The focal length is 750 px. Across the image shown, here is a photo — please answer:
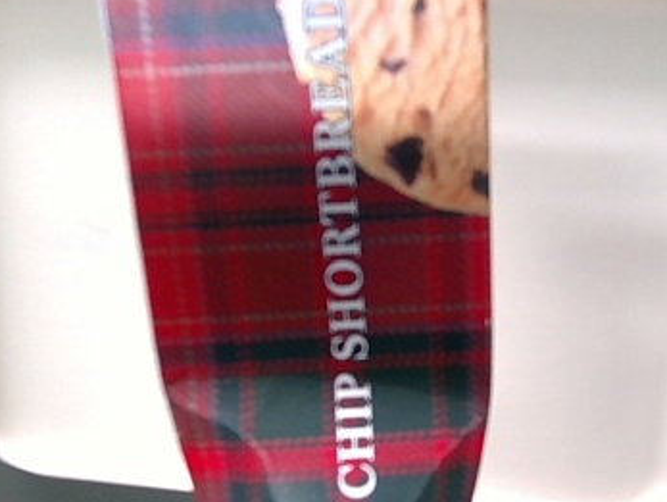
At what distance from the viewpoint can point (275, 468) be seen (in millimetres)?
84

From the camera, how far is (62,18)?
377 millimetres

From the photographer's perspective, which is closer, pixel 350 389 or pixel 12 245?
pixel 350 389

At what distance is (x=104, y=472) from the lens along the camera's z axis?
1.331ft

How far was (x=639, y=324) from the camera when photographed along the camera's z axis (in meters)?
0.33

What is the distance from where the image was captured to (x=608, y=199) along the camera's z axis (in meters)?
0.33

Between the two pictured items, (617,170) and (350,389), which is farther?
(617,170)

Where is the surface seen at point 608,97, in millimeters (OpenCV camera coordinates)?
(121, -68, 322)

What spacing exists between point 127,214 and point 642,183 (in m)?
0.25

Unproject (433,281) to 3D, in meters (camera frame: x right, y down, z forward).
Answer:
(0.011, 0.003, 0.082)

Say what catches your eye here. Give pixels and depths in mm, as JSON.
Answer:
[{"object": "tray", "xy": [616, 227], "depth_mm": 329}, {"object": "red cookie box", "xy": [327, 322], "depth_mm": 83}]

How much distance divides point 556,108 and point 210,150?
0.27m

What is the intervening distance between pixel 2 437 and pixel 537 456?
0.28 metres

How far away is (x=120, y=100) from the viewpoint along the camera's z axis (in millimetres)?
84

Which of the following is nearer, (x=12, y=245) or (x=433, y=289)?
(x=433, y=289)

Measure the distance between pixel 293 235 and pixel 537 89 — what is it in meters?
0.27

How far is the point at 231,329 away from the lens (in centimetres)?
8.5

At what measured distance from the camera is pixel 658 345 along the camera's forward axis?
1.085ft
